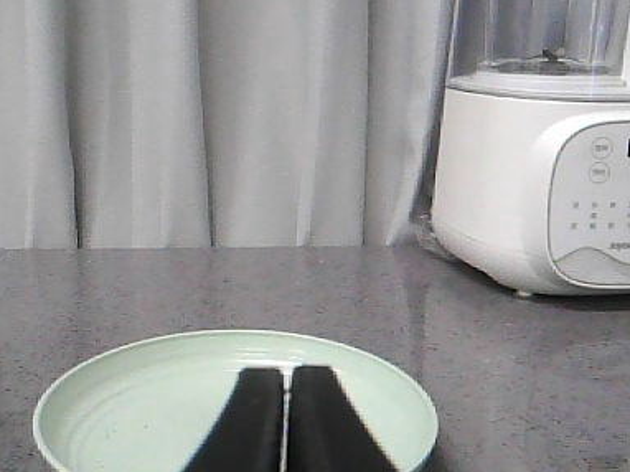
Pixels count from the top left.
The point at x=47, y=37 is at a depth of 73 centimetres.
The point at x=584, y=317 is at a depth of 66 centimetres.
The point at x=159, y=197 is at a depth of 80 centimetres.
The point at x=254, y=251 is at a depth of 81 centimetres.
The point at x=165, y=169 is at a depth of 79 centimetres.
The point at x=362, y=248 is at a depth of 84 centimetres.
